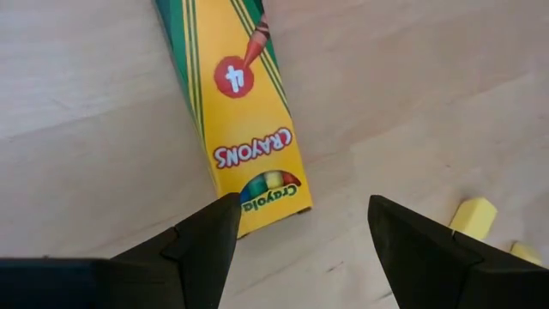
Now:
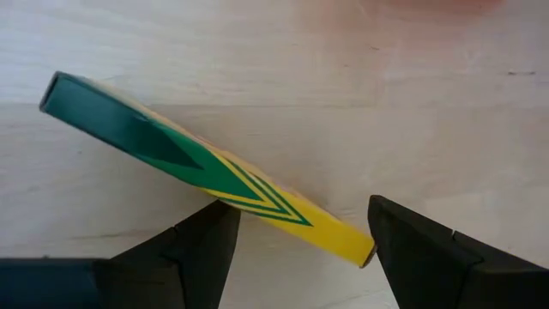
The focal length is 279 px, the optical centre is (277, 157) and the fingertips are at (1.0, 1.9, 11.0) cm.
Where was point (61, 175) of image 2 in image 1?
out of view
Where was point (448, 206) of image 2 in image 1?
[375, 146]
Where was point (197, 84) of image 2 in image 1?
[55, 100]
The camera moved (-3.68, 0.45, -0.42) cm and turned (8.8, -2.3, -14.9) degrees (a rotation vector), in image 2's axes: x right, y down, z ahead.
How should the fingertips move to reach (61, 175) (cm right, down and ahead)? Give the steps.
Same point in image 1: out of view, so can't triangulate
Estimated depth ≈ 9.5 cm
Right of the camera = (x − centre x) × depth ÷ focal length = (61 − 277) × 9.5 ÷ 279 = -7.4 cm
Down from the camera = (y − centre y) × depth ÷ focal length = (175 − 157) × 9.5 ÷ 279 = 0.6 cm
From the fingertips = (right, down, depth) − fingertips = (-7.4, 0.6, 9.5) − (1.0, 1.9, 11.0) = (-8.4, -1.3, -1.5) cm
If I closed now, would that point be between the fingertips? no
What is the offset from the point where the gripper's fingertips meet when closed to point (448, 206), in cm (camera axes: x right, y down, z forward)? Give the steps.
Same point in image 1: (375, 146)
Lens distortion: small
With the camera's turn undone = (375, 146) rotated by (-8.8, 2.3, 14.9) degrees = (383, 217)
Parallax in x = 383 − 448 = -65 px
Pixels from centre = 383 − 277 = 106 px
Depth = (focal length × move right − pixels from centre × move ahead) ÷ parallax = (279 × (-3.68) − 106 × (-0.42)) ÷ (-65) = (-1026.72 − (-44.52)) ÷ (-65) = -982.2 ÷ (-65) = 15.1 cm
Right of the camera = (x − centre x) × depth ÷ focal length = (448 − 277) × 15.1 ÷ 279 = 9.3 cm
Down from the camera = (y − centre y) × depth ÷ focal length = (206 − 157) × 15.1 ÷ 279 = 2.7 cm
From the fingertips = (right, down, depth) − fingertips = (9.3, 2.7, 15.1) − (1.0, 1.9, 11.0) = (8.3, 0.8, 4.1) cm
If I closed now, would that point be between the fingertips? no
